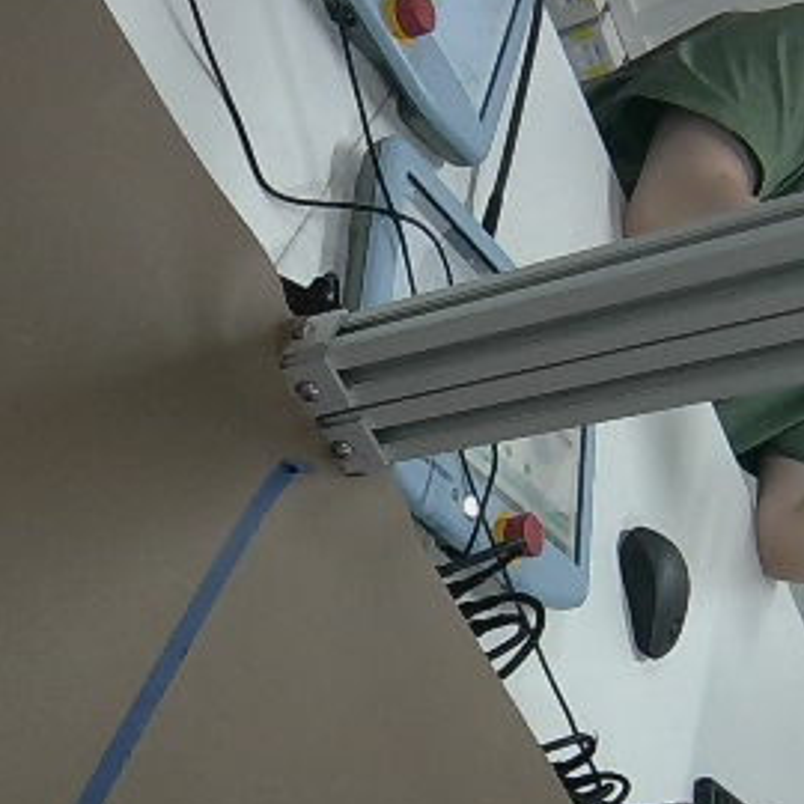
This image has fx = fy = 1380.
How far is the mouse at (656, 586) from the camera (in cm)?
114.2
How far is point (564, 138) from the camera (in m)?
1.155
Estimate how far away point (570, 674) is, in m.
1.017
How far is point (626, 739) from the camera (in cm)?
108.7
